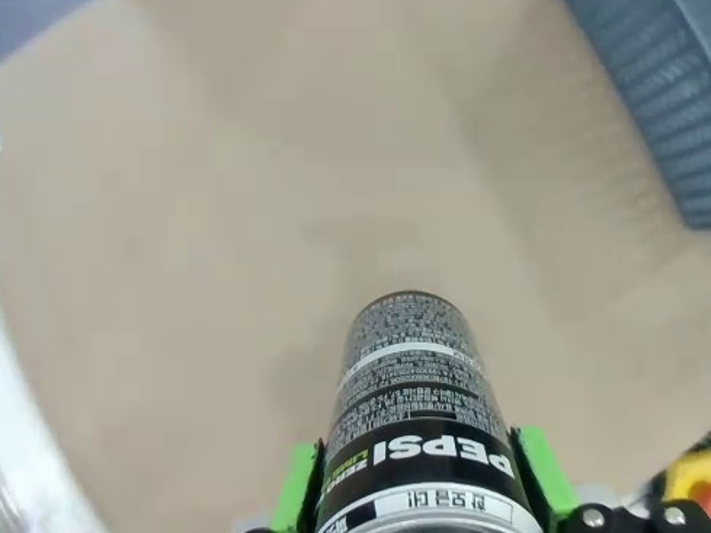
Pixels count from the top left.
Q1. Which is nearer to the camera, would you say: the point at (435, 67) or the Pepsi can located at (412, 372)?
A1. The Pepsi can located at (412, 372)

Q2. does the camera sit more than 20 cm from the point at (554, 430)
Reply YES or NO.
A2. YES

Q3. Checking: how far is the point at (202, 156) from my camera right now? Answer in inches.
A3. 15.0 in

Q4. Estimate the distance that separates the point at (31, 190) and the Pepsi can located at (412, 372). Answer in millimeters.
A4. 373 mm

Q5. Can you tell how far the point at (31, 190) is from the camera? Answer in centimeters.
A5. 37.2 cm

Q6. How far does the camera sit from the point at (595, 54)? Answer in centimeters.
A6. 40.0 cm

